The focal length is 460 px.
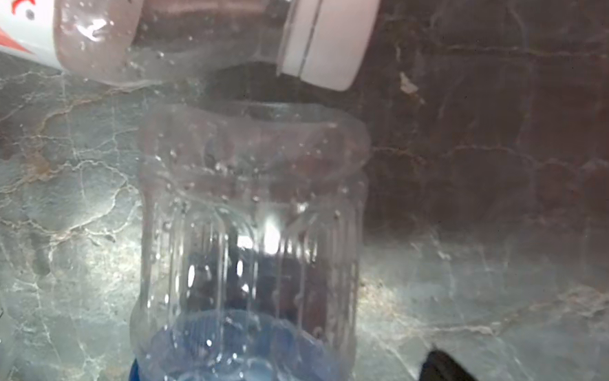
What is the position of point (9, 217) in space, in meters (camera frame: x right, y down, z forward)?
(-0.117, 0.011, 0.169)

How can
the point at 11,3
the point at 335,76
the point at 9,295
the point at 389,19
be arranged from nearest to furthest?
the point at 11,3 → the point at 335,76 → the point at 389,19 → the point at 9,295

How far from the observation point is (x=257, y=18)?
110 millimetres

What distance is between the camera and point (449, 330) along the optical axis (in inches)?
7.09

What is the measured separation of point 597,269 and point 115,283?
0.532 ft

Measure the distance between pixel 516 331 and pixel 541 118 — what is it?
0.066 metres

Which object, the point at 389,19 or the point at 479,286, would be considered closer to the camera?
the point at 389,19

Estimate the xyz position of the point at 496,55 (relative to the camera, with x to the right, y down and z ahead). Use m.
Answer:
(0.058, -0.041, 0.158)

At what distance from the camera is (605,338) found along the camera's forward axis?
0.181m

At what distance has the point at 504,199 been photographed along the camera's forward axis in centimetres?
16.9

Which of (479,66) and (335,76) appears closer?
(335,76)

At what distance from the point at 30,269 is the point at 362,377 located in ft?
0.429

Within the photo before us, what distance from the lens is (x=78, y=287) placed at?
6.92 inches

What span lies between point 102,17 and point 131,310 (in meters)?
0.117

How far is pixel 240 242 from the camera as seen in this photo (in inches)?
4.34

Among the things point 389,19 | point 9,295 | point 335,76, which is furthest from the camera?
point 9,295

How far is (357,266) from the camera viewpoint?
6.73 inches

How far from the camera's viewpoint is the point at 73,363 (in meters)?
0.183

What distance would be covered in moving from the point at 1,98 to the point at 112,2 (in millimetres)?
98

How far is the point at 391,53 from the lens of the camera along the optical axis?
157 mm

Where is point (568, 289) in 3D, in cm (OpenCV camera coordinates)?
(8.1, 2.7, 17.7)

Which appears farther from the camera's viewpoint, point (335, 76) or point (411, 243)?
point (411, 243)

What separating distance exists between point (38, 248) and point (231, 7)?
12.6 cm
